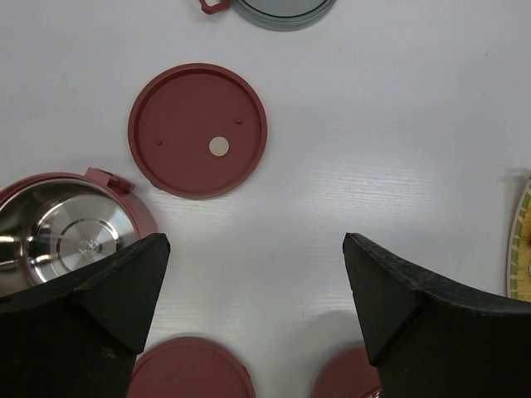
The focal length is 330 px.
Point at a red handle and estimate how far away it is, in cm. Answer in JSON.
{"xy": [211, 12], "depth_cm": 34.4}
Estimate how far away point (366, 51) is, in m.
0.373
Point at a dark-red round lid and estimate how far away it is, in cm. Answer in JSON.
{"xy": [347, 377], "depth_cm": 29.9}
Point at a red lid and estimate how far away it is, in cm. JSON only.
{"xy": [197, 123], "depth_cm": 34.8}
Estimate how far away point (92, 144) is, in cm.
34.3
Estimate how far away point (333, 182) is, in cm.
36.5
